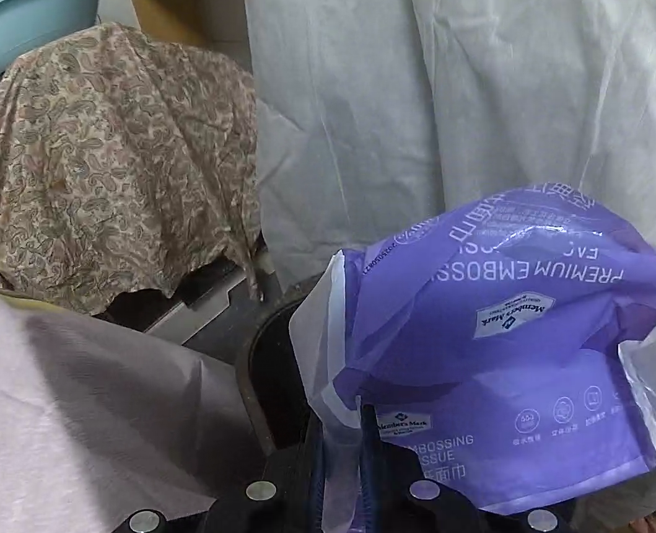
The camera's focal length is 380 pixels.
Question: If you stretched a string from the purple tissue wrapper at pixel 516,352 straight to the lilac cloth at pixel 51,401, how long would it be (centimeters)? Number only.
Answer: 18.4

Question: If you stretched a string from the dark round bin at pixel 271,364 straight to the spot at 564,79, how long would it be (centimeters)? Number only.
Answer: 33.2

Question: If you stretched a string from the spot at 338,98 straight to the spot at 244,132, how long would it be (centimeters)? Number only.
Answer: 39.2

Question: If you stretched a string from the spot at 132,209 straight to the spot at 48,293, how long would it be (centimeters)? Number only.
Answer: 21.8

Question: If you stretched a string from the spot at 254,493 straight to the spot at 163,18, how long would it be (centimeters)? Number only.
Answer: 115.6

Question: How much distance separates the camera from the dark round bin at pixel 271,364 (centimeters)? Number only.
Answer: 33.5

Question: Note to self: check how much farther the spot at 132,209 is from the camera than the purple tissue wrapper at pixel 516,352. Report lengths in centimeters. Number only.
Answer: 49.8

